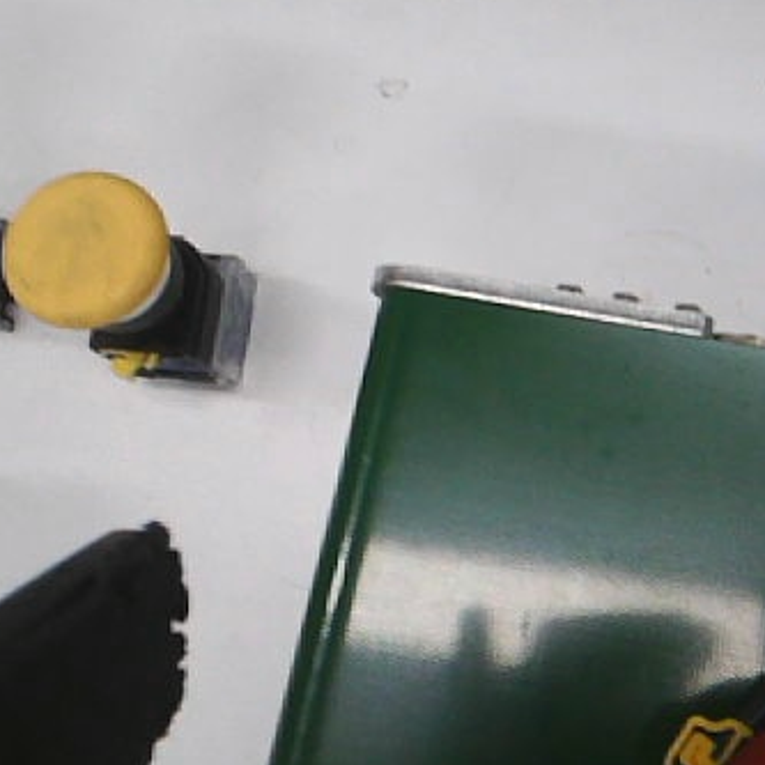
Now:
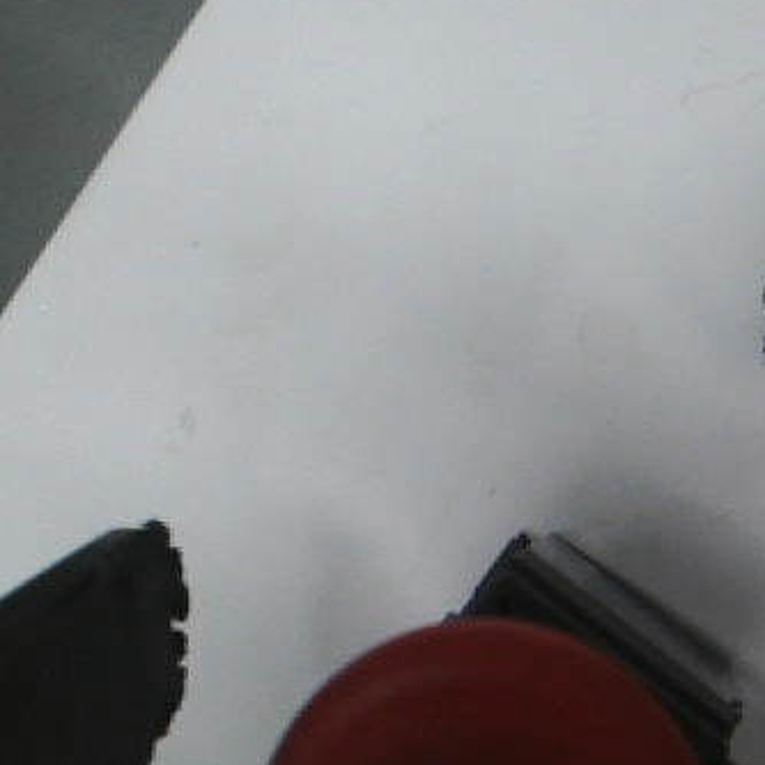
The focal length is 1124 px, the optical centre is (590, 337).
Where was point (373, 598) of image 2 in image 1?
out of view
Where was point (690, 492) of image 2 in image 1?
out of view
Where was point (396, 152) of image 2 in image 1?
out of view
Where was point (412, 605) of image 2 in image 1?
out of view
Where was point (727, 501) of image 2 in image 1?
out of view
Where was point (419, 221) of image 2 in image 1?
out of view
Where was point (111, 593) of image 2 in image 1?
on the gripper
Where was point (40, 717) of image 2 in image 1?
on the gripper
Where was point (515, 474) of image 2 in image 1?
out of view
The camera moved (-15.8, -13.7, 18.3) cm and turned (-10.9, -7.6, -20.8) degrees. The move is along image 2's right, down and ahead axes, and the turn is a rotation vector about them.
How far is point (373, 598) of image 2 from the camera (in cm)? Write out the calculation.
Same point in image 1: out of view, so can't triangulate
Estimated depth ≈ 16.8 cm
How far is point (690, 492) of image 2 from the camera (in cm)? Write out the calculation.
Same point in image 1: out of view, so can't triangulate
Estimated depth ≈ 16.5 cm
